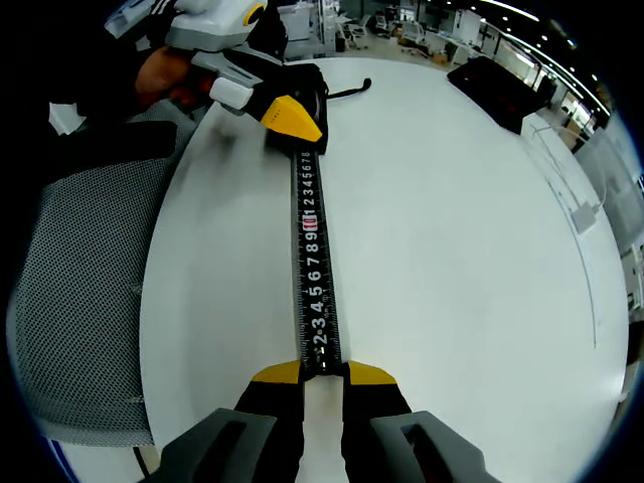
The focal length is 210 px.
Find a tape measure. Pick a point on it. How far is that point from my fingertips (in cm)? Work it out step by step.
Where the fingertips would meet: at (330, 353), depth ≈ 12.5 cm
Tape measure: at (316, 316), depth ≈ 11.6 cm
Forward = object depth - fingertip depth = 11.6 - 12.5 = -0.9 cm
Right of the fingertips ≈ -0.8 cm
Down from the fingertips ≈ -2.8 cm
Straight-line distance = √(forward² + right² + down²) = √((-0.9)² + (-0.8)² + (-2.8)²) = 3.0 cm
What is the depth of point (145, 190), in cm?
18.5
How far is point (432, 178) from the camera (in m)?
0.180
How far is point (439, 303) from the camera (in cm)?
13.7
